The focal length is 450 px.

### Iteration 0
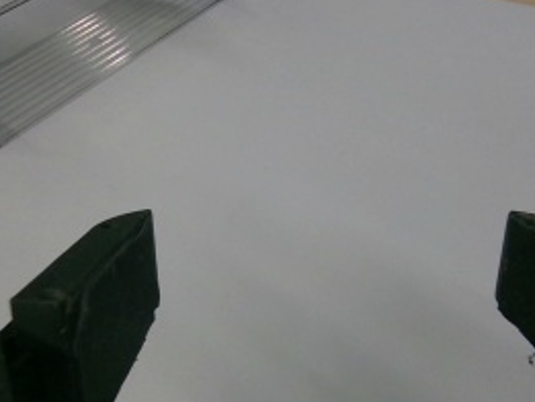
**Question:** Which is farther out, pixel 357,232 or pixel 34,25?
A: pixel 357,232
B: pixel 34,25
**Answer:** B

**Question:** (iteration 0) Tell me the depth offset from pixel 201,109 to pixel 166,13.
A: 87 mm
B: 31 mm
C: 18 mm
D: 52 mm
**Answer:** A


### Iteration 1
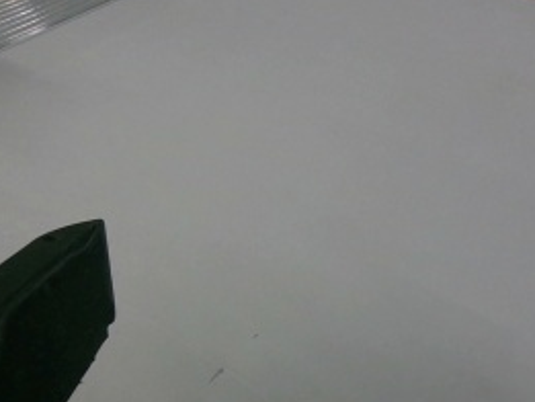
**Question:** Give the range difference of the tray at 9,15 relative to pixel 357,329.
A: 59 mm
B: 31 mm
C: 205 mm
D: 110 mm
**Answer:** C

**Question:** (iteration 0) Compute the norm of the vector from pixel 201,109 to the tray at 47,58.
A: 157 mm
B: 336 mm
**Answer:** A

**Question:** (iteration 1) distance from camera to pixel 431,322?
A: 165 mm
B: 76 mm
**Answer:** A

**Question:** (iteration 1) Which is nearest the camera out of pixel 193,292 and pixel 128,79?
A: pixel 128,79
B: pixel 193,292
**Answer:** B

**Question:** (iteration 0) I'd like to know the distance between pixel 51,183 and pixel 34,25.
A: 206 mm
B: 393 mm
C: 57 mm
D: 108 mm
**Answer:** A

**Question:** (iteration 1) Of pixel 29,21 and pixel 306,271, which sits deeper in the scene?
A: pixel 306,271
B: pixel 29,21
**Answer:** B

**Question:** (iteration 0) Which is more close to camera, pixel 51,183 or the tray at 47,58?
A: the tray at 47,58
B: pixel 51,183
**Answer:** B

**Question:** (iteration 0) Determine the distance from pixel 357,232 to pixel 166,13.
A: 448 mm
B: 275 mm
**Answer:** B

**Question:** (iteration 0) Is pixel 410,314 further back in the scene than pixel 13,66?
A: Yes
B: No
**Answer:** B

